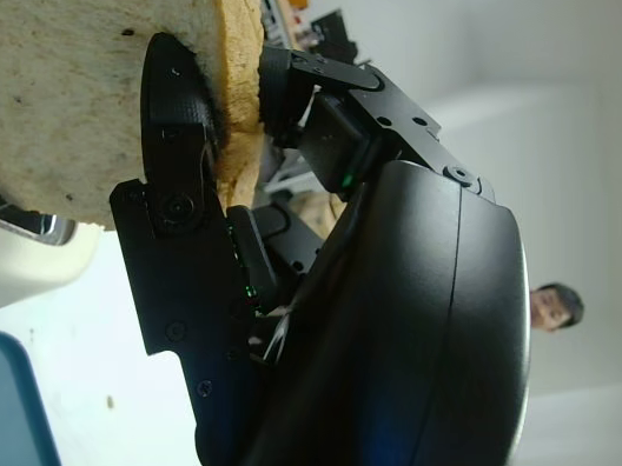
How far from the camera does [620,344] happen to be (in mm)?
3062

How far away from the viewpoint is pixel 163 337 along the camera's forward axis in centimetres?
6.8

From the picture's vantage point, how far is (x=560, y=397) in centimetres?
321.3

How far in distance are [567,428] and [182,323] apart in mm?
4244

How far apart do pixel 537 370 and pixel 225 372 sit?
3.994 meters

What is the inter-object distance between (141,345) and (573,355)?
381.1 centimetres

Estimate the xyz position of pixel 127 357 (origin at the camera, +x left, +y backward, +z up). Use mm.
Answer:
(213, -391, -145)

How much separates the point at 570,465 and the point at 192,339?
4.439 m

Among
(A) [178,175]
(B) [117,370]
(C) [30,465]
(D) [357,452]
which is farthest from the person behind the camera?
(B) [117,370]

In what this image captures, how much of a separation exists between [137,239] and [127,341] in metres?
0.394

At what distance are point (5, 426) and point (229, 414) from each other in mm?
310

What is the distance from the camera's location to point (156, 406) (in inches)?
16.36

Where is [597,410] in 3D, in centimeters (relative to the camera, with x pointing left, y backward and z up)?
(-241.9, -312.9, -150.0)

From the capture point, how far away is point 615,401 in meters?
3.076

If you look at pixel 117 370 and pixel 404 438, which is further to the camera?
pixel 117 370

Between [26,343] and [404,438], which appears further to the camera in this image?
[26,343]

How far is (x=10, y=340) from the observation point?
263 millimetres

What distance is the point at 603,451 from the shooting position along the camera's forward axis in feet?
10.292

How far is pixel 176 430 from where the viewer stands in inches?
17.30

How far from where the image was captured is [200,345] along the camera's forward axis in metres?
0.068

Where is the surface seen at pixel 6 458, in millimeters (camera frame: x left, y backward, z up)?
(233, -242, -173)

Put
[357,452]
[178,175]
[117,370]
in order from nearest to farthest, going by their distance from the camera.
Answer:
[357,452] < [178,175] < [117,370]

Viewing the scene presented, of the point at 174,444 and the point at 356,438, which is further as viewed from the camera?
the point at 174,444
